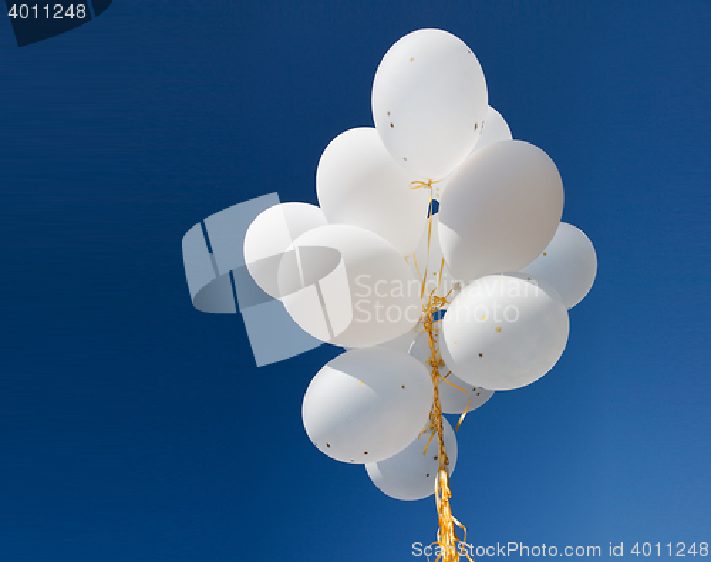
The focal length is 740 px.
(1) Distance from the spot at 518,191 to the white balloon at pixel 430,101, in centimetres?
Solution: 25.5 centimetres.
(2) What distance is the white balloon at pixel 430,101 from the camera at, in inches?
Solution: 59.6 inches.
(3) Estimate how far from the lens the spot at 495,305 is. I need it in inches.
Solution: 58.3 inches.
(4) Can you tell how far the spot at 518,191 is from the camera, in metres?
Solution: 1.491 metres.
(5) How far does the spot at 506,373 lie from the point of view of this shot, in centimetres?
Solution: 149.5 centimetres.
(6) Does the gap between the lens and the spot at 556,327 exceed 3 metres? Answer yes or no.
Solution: No.
